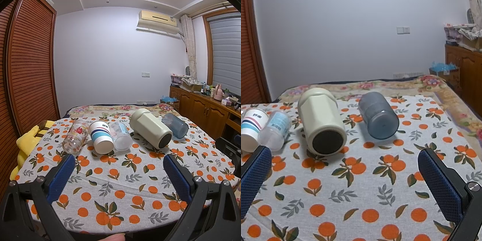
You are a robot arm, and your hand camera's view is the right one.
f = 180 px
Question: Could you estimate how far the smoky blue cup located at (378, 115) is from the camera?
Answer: 31.8 cm.

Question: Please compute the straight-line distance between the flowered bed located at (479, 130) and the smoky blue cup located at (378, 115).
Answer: 68.1 cm.

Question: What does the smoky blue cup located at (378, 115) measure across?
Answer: 6.0 cm.

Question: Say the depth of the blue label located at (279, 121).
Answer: 34.9 cm.

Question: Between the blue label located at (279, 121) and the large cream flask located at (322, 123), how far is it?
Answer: 11.8 cm.

